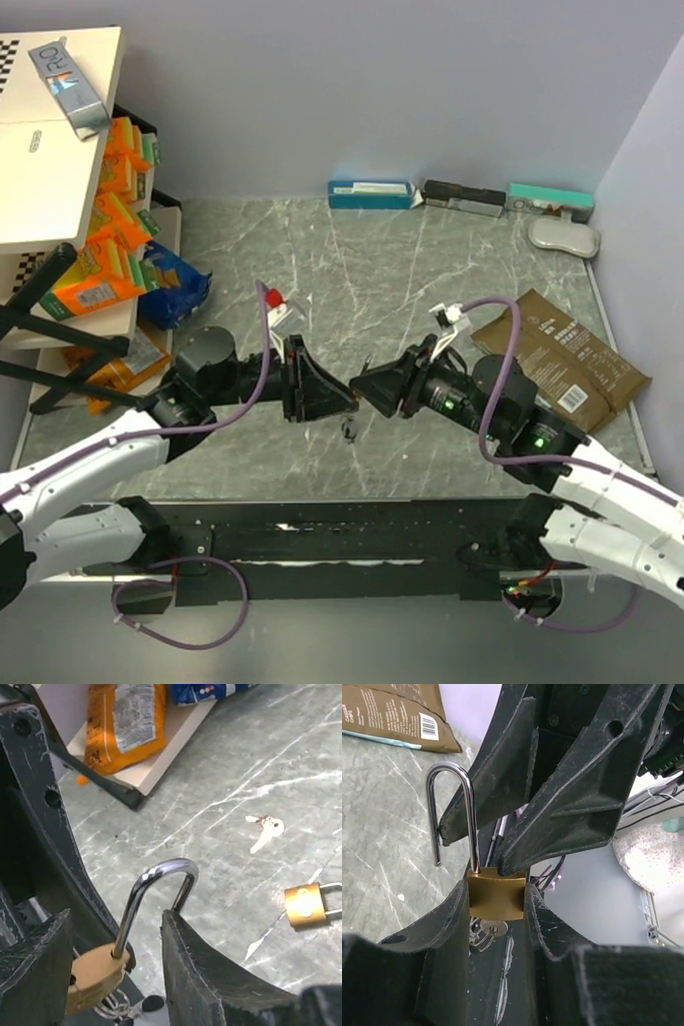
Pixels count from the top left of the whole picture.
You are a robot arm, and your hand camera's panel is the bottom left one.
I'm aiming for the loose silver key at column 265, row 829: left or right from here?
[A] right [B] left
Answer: [A]
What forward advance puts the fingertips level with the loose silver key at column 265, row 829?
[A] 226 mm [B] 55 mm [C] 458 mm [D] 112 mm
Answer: [A]
